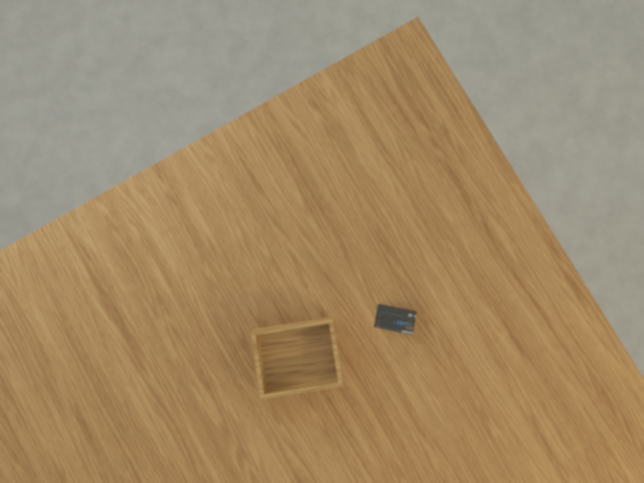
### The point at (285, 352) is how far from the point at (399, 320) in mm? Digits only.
200

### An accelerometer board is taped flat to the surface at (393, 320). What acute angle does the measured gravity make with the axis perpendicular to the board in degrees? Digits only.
13

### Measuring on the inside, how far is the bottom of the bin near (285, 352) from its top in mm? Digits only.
45

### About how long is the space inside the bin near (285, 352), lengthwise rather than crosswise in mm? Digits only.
120

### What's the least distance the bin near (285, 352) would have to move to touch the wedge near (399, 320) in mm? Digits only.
68

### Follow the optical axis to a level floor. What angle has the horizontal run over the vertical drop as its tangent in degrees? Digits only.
5

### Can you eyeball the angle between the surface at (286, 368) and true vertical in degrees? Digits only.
90

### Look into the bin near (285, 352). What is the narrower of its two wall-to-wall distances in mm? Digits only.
95

